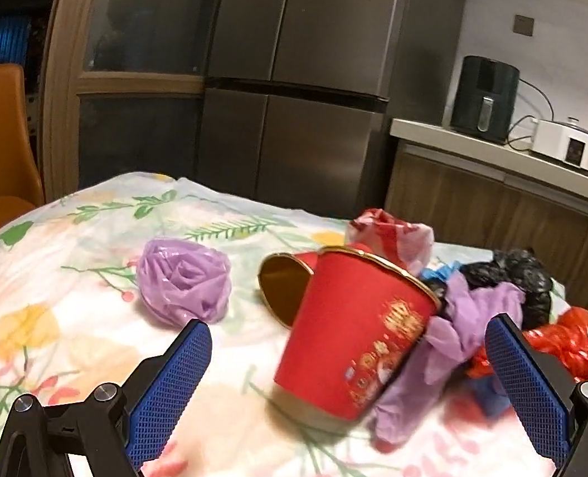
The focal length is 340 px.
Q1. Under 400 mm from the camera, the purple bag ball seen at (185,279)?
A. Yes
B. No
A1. A

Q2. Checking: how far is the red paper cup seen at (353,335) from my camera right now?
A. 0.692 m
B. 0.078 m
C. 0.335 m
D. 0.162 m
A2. D

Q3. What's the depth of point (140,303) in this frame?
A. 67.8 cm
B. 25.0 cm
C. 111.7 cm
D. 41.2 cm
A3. B

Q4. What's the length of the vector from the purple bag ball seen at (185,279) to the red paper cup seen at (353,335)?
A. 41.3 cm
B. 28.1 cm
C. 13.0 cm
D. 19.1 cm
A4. C

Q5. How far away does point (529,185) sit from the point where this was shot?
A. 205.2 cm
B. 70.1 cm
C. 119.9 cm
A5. B

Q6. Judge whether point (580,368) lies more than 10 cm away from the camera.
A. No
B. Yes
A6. B

